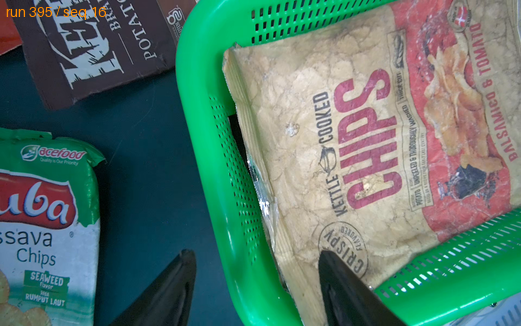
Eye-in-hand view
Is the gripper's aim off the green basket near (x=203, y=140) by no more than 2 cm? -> no
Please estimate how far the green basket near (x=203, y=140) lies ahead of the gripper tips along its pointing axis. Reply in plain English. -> Looks like 5.5 cm.
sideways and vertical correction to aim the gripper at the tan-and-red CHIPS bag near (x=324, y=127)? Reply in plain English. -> The offset is 5.5 cm to the right and 4.2 cm up.
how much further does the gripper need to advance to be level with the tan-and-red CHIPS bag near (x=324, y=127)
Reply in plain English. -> Around 8.2 cm forward.
